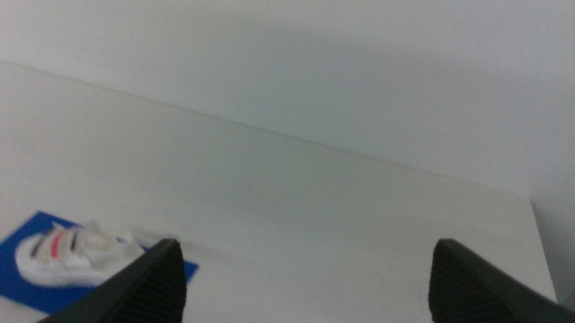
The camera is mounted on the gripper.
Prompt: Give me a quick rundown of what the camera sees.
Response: A mostly empty pale surface with a plain light wall behind it. On the left, a white shoe-like item sits on a blue mat. Two dark gripper fingers poke in from the bottom edge.

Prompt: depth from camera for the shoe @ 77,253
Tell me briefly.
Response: About 37.3 centimeters from the camera.

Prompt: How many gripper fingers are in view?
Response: Two gripper fingers are in view.

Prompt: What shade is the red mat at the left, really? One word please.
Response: Blue

